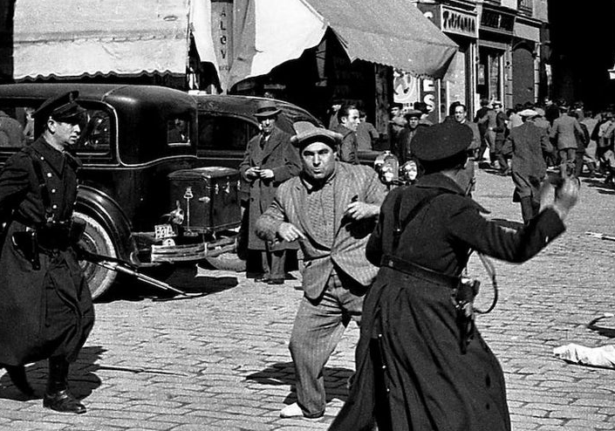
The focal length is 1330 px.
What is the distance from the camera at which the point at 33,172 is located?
742cm

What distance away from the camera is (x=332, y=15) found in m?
22.8

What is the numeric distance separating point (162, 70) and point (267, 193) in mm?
8999

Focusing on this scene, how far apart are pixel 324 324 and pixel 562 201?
233 centimetres

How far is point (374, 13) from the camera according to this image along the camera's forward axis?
2555cm

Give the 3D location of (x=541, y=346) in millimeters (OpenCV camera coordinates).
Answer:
(1622, 912, 9207)

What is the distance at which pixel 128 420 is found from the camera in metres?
7.14

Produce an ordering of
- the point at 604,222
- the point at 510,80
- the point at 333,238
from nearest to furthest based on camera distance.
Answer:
the point at 333,238, the point at 604,222, the point at 510,80

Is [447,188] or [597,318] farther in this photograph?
[597,318]

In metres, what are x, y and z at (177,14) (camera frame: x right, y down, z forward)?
(-2.12, -3.28, 21.83)

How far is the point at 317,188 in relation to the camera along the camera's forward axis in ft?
23.1

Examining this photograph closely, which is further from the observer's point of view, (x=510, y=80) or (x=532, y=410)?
(x=510, y=80)

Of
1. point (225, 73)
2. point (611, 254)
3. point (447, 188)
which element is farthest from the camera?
point (225, 73)

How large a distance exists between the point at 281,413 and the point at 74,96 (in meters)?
2.18

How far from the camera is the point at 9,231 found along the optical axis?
7.41 meters

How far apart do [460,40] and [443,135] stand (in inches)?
1140

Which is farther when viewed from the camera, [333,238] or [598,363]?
[598,363]

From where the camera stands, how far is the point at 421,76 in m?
26.4

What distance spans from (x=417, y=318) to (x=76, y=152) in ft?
23.3

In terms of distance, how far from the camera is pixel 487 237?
500cm

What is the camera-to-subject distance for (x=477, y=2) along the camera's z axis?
114ft

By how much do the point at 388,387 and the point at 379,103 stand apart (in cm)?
2599

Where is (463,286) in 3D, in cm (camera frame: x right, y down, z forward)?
(62, 28, 524)
